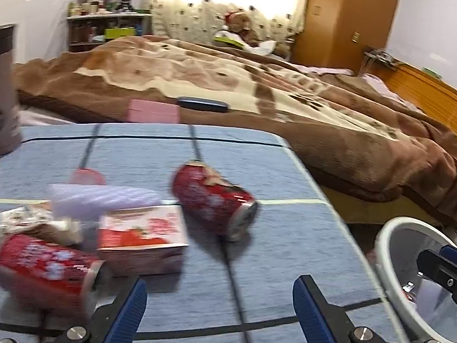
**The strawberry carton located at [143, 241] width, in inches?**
2.8 in

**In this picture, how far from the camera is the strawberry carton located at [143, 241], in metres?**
0.207 m

